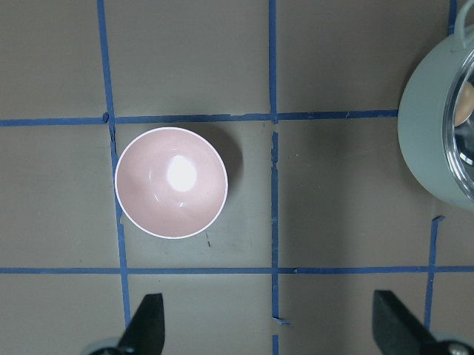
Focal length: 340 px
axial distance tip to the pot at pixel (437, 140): 23 centimeters
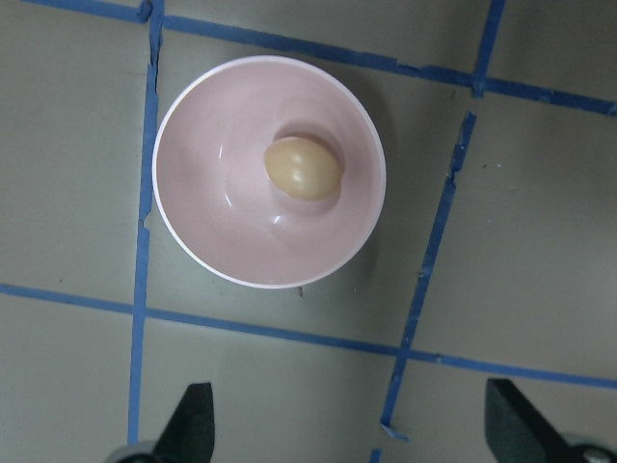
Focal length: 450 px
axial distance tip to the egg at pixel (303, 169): 16 centimeters
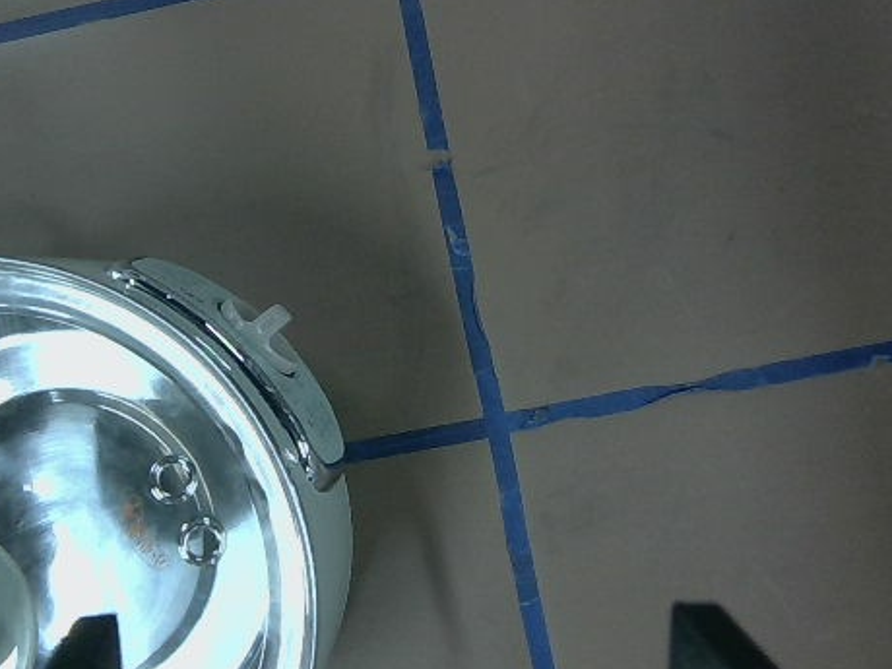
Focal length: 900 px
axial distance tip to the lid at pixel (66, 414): 24 centimeters
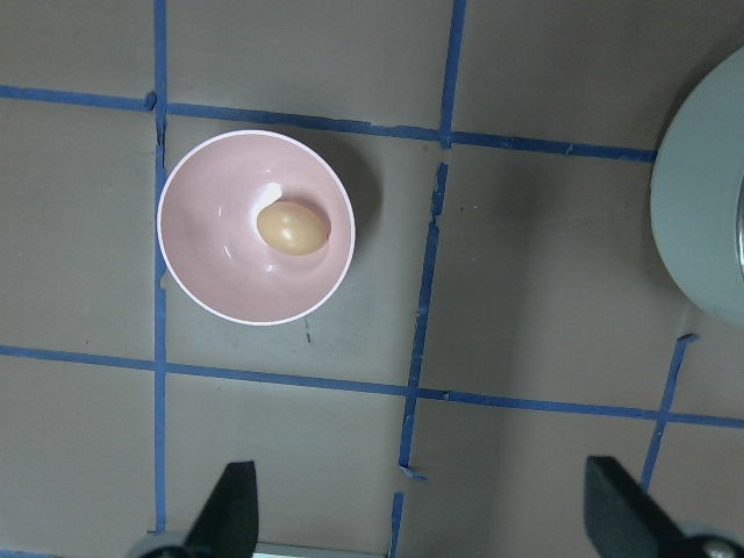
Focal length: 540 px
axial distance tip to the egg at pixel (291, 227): 28 centimeters
